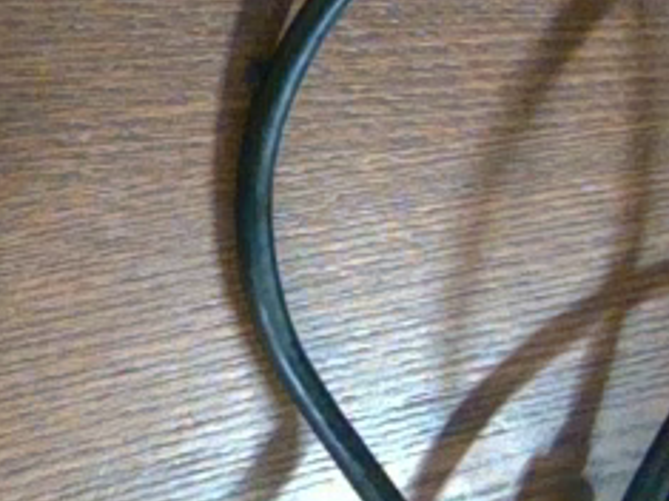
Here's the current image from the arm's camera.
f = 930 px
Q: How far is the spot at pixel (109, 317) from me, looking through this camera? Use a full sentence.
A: Seen from the camera, the spot at pixel (109, 317) lies at a depth of 138 mm.
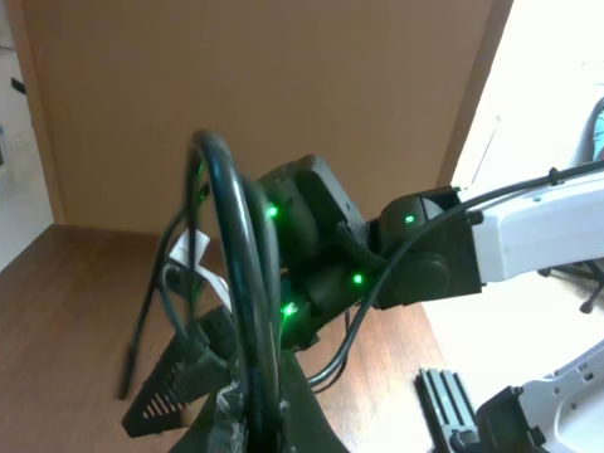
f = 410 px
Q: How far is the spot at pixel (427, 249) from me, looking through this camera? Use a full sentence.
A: Seen from the camera, the spot at pixel (427, 249) lies at a depth of 286 mm.
